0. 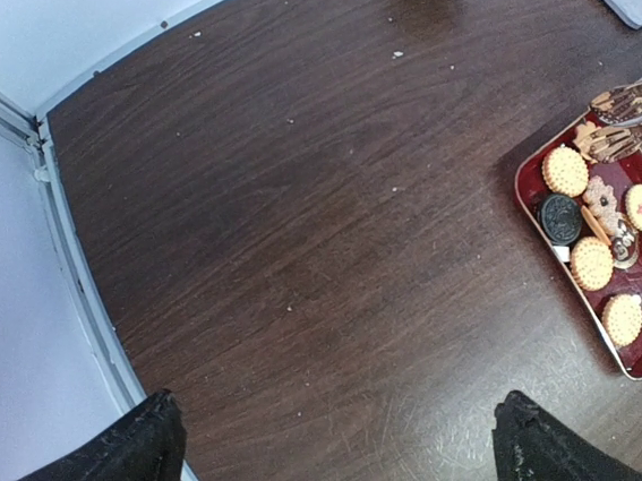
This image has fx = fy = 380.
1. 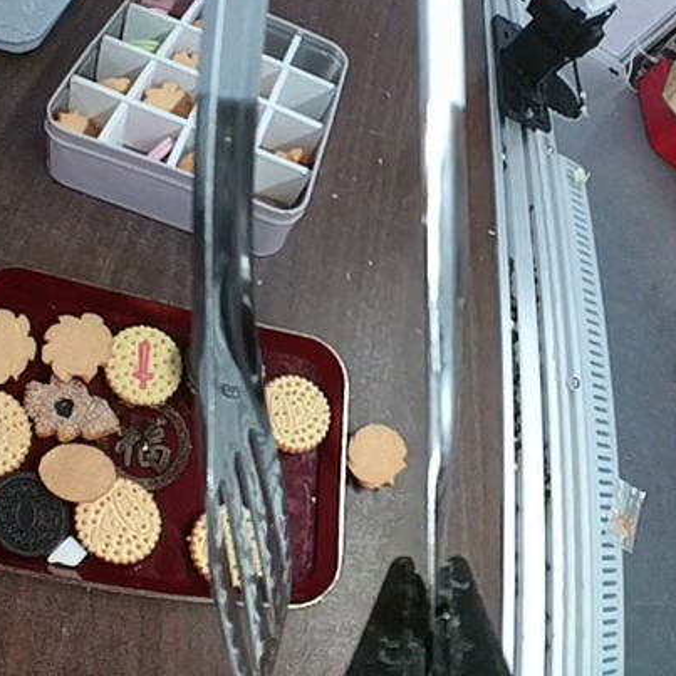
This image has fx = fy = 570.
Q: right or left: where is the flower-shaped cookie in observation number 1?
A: left
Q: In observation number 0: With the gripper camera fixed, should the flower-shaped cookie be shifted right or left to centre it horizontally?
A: left
